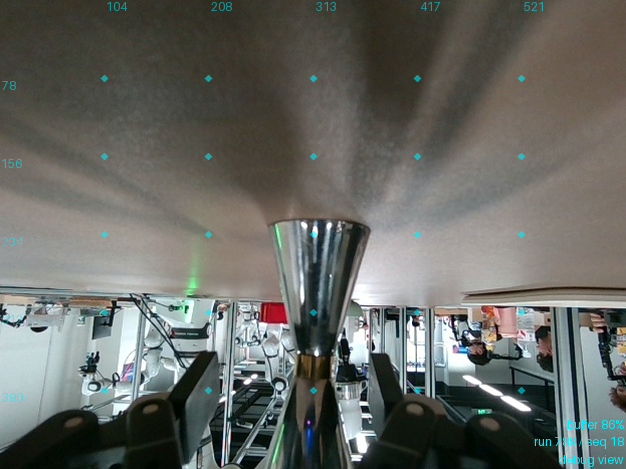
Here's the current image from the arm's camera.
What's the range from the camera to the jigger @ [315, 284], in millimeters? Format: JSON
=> {"estimate_mm": 141}
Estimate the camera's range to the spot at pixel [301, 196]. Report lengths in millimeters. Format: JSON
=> {"estimate_mm": 110}
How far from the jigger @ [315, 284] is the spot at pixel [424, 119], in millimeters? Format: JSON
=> {"estimate_mm": 87}
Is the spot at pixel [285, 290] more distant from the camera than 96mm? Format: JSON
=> {"estimate": true}
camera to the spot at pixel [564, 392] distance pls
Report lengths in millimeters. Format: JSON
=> {"estimate_mm": 768}
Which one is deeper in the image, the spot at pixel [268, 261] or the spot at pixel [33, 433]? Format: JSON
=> {"estimate": "spot at pixel [268, 261]"}
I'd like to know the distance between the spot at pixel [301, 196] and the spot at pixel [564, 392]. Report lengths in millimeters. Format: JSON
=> {"estimate_mm": 894}
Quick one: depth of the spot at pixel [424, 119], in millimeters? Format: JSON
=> {"estimate_mm": 64}
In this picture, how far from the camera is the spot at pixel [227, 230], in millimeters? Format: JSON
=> {"estimate_mm": 163}
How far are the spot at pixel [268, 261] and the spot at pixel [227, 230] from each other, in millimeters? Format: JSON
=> {"estimate_mm": 102}
